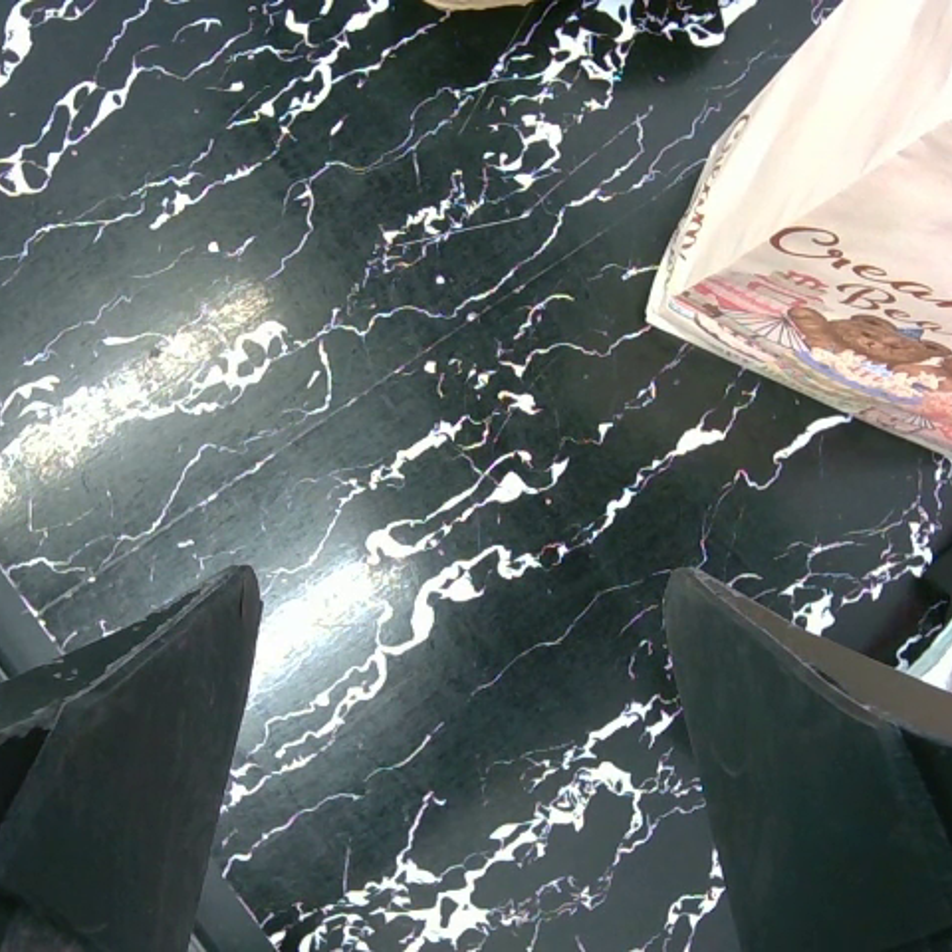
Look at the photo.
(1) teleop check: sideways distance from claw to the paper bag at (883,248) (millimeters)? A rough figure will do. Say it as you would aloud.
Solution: right: one hundred thirty-three millimetres
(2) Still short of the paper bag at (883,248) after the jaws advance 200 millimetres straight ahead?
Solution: no
